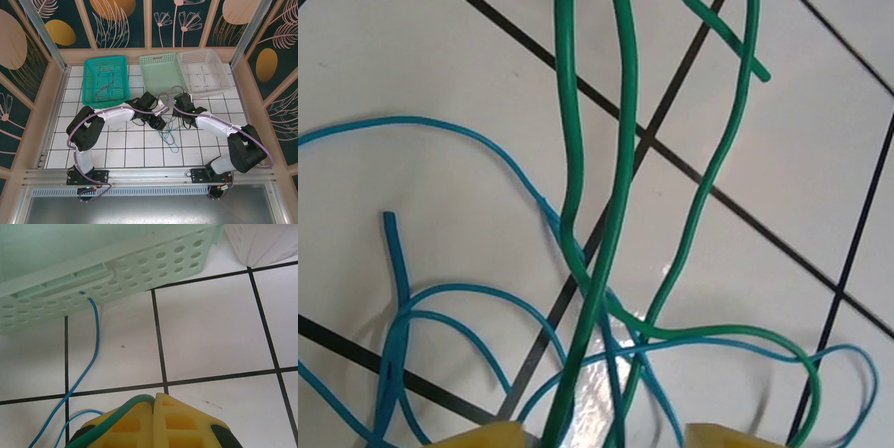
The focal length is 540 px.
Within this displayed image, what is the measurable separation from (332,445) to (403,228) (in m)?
0.055

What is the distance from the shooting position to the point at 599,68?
17.4 cm

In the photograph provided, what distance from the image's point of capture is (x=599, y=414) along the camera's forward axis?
0.155 metres

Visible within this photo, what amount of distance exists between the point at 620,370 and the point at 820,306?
0.091 meters

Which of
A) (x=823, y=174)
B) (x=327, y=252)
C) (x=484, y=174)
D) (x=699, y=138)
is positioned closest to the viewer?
(x=327, y=252)

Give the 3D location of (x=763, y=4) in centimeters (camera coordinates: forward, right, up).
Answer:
(21.4, 6.5, 8.5)

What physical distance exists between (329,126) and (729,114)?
0.131 metres

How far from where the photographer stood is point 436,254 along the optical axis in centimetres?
14.2

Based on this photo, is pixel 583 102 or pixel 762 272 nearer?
pixel 583 102

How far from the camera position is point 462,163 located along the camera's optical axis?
0.149 metres

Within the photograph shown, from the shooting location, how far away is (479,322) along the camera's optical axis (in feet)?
0.472

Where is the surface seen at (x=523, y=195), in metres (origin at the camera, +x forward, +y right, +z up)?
(0.156, -0.021, 0.008)

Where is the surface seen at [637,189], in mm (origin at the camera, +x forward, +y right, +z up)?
(174, 13, 11)

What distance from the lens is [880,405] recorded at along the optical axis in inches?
8.29

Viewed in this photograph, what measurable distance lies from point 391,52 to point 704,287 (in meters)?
0.117

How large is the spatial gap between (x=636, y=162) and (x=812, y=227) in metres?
0.081

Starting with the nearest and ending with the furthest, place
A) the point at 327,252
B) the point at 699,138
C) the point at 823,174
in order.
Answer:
the point at 327,252 < the point at 699,138 < the point at 823,174

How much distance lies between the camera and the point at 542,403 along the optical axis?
14.8cm

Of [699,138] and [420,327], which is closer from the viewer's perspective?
[420,327]

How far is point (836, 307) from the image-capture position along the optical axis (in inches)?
8.16

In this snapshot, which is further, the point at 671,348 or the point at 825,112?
the point at 825,112

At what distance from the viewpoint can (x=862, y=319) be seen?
21.3 centimetres
